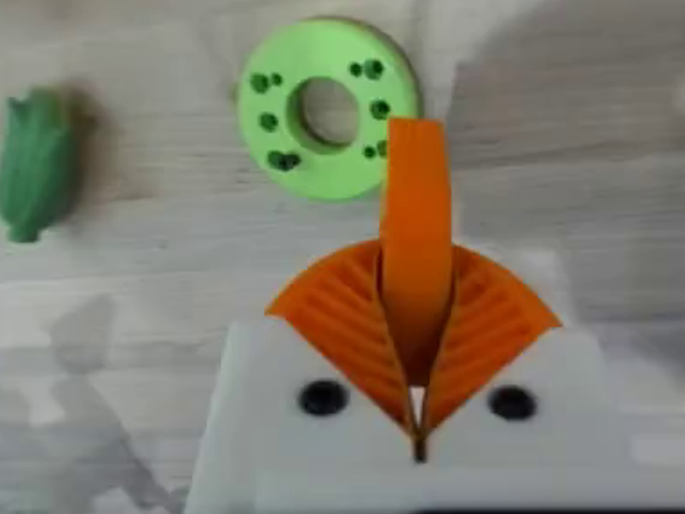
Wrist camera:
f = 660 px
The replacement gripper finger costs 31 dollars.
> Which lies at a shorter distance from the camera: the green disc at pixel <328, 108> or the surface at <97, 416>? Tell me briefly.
The green disc at pixel <328, 108>, by the look of it.
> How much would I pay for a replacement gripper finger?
A replacement gripper finger costs 31 dollars.
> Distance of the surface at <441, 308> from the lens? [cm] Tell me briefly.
It's 15.5 cm away.
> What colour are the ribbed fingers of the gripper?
The ribbed fingers are orange.
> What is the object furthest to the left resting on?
A pale wood-grain surface
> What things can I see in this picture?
A green ring with holes, a green vegetable-shaped object, and an orange and white gripper
